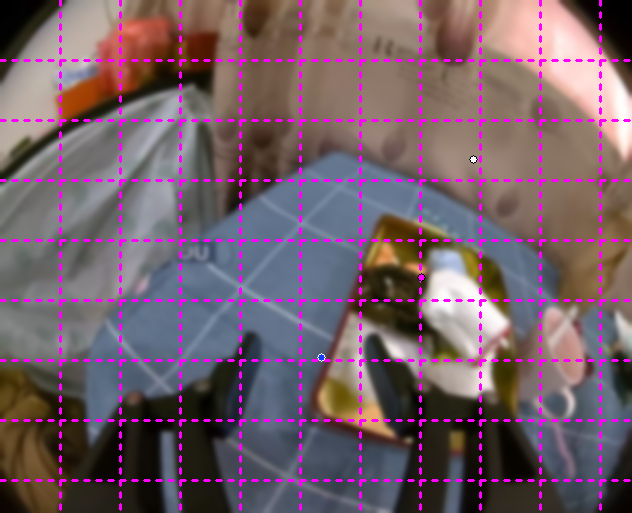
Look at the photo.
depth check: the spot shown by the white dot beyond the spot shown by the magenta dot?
yep
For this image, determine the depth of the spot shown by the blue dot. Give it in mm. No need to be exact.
206 millimeters
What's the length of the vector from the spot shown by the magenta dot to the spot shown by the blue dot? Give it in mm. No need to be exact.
113 millimeters
